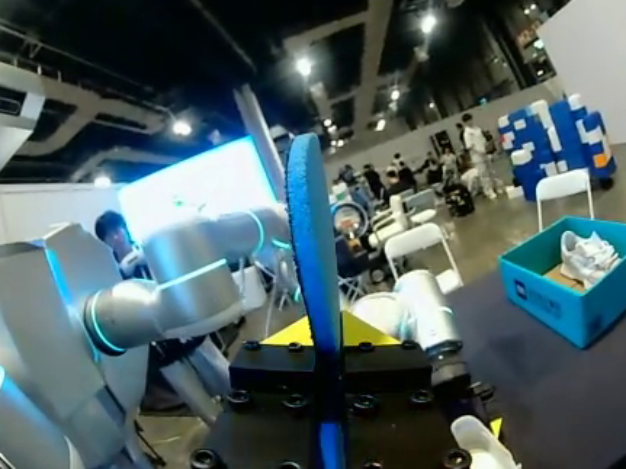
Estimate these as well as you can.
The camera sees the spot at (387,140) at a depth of 595.6 cm.
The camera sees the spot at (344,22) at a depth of 403.7 cm.
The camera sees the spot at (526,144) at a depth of 357.3 cm.
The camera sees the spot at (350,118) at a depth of 602.5 cm.
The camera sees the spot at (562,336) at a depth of 49.0 cm.
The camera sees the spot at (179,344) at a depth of 152.4 cm.
